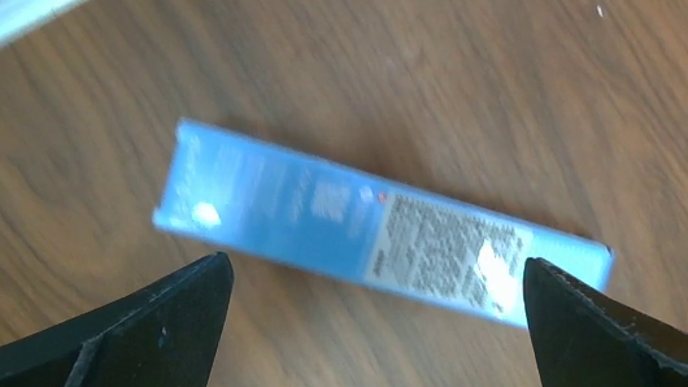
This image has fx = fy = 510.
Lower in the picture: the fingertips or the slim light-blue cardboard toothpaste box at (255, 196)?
The fingertips.
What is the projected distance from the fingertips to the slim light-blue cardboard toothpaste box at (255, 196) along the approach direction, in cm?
3 cm.
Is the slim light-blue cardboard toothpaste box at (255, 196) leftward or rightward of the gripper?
Left.
